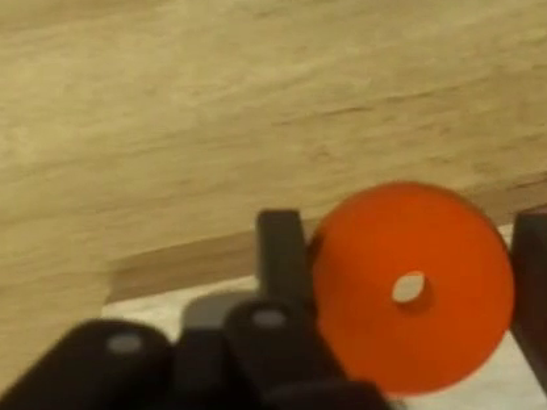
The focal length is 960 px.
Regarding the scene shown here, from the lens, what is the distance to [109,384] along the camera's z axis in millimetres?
110

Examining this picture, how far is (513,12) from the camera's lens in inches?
9.32

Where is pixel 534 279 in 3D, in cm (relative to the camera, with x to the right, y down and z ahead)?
(4.2, 1.2, 15.9)

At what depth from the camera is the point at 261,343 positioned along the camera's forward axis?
12.1 cm

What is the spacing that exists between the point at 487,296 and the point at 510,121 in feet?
0.291

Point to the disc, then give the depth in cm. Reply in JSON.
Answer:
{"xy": [418, 346], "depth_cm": 16.4}

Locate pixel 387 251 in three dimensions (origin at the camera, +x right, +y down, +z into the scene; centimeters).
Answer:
(1.9, 0.8, 16.3)

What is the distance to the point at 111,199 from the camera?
0.825 ft

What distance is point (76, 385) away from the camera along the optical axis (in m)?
0.110

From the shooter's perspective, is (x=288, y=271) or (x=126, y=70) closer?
(x=288, y=271)

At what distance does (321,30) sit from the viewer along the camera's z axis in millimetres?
241

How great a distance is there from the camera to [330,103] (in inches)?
9.58

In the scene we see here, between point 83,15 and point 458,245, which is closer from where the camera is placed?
point 458,245

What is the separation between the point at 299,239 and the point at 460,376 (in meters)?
0.037

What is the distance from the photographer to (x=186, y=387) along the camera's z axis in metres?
0.119

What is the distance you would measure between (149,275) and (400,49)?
3.43 inches

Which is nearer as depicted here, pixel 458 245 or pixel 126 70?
pixel 458 245

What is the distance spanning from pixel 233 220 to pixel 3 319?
69 millimetres
